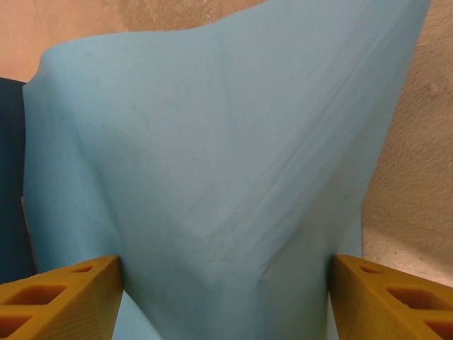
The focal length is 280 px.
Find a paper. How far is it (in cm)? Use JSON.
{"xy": [207, 154], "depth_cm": 9.2}
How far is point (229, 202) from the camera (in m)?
0.09
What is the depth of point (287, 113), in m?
0.09
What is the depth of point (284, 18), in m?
0.10
